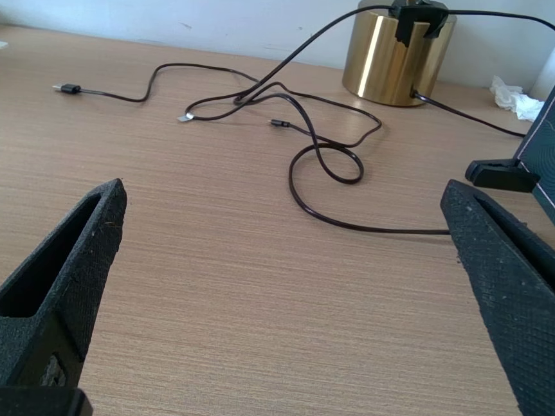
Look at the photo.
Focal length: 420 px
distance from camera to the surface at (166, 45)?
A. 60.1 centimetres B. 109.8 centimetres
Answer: A. 60.1 centimetres
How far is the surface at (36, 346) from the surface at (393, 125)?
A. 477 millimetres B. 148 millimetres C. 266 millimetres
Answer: A. 477 millimetres
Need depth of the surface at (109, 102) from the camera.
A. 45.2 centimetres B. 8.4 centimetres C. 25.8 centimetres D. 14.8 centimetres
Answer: A. 45.2 centimetres
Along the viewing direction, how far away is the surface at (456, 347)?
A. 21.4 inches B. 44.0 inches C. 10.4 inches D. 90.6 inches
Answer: C. 10.4 inches
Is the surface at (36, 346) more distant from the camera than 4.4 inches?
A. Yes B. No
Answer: B. No
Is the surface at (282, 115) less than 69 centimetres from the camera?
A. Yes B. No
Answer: A. Yes
